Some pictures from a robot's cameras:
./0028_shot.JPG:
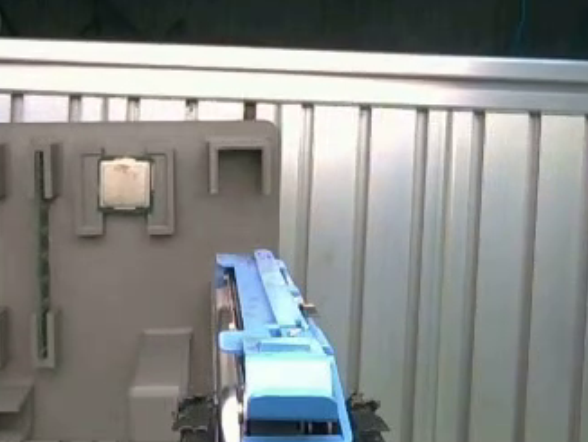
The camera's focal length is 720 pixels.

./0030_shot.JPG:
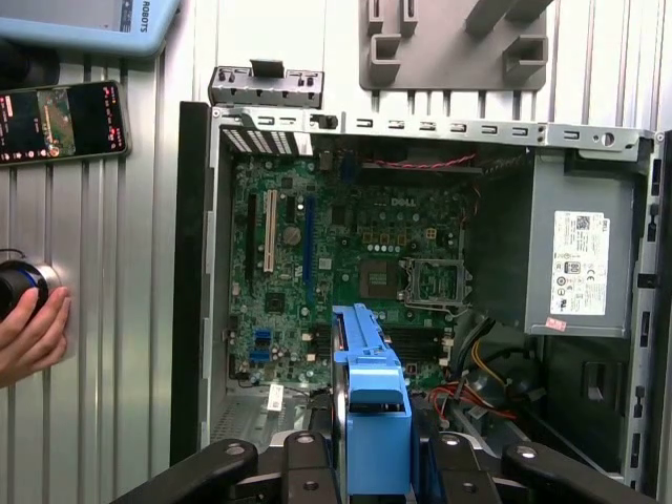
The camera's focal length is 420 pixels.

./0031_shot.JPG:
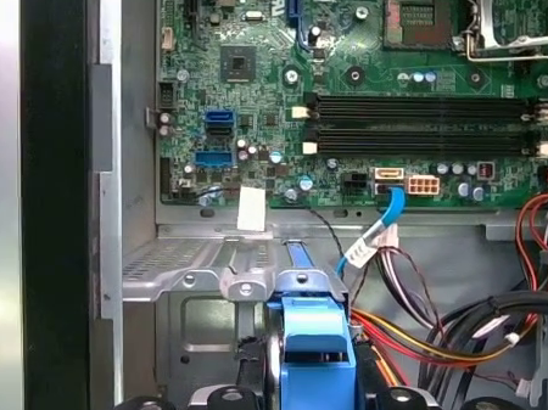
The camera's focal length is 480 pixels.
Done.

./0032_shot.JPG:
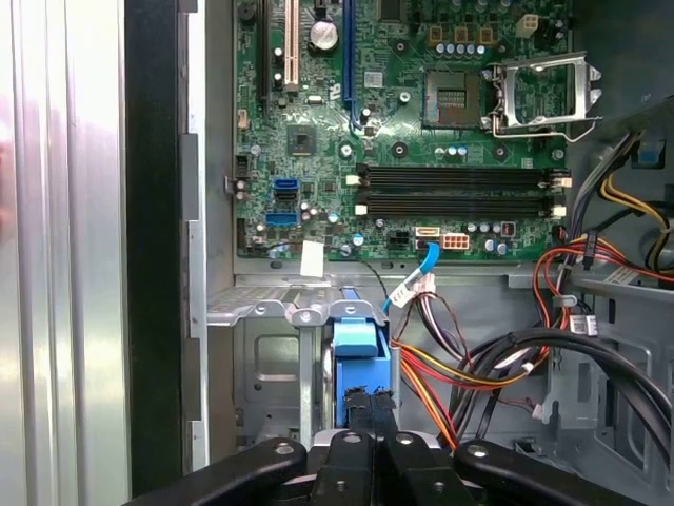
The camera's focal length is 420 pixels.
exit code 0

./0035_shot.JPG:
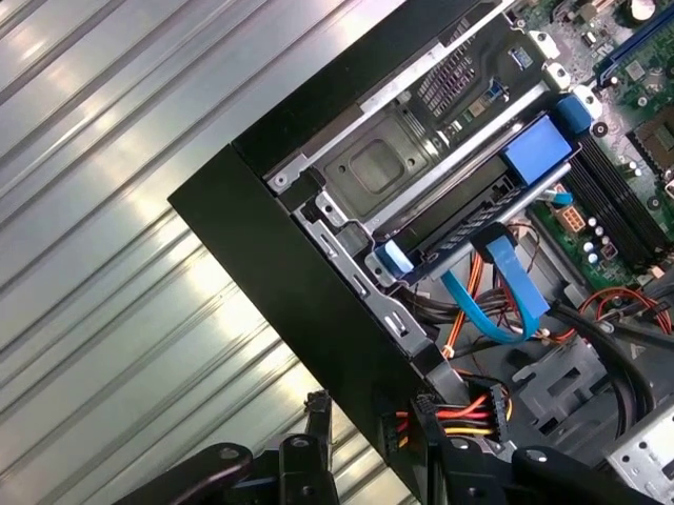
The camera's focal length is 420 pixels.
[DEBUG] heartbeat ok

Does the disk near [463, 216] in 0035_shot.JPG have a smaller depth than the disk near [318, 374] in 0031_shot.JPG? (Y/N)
N
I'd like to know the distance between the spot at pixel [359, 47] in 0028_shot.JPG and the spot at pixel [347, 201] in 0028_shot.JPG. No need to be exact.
approximately 878 mm
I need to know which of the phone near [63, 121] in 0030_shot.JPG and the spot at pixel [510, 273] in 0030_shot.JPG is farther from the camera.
the phone near [63, 121] in 0030_shot.JPG
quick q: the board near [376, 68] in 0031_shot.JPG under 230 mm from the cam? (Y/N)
N
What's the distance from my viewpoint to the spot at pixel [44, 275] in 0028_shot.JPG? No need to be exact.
approximately 460 mm
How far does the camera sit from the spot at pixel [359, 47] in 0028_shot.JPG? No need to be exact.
approximately 1319 mm
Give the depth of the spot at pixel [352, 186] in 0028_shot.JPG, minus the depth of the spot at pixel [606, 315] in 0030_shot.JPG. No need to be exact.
187 mm
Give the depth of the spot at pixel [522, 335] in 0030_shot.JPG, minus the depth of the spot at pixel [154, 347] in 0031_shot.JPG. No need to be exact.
157 mm
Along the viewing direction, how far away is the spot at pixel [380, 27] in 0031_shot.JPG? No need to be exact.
approximately 292 mm
